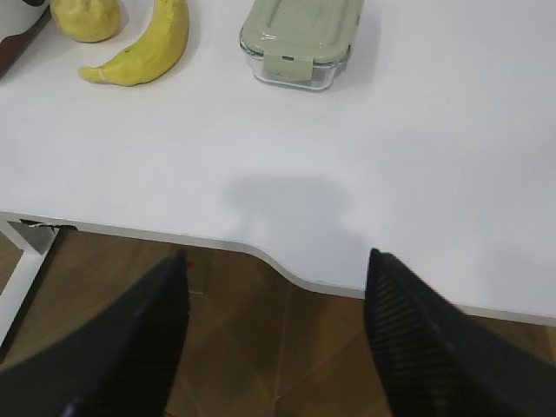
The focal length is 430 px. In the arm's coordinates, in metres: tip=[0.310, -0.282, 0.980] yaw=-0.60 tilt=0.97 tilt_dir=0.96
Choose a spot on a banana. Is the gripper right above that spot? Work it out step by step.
Banana: at (142, 62)
Going straight down, the gripper lands at: (266, 380)
Error right in the image ~ -0.119 m
Error up in the image ~ 0.286 m
Image right, in the arm's axes = (cos(yaw), sin(yaw)) = (cos(-0.60), sin(-0.60)) = (0.825, -0.565)
Image up, in the arm's axes = (-sin(yaw), cos(yaw)) = (0.565, 0.825)
Move = error right * image right + error up * image up = -0.119 * (0.825, -0.565) + 0.286 * (0.565, 0.825) = (0.063, 0.303) m
New position = tip + move = (0.310, -0.282) + (0.063, 0.303) = (0.373, 0.021) m
Distance to move = sqrt(0.063**2 + 0.303**2) = 0.309 m
Lined up (within 0.02 m)? 0.309 >= 0.02, so no
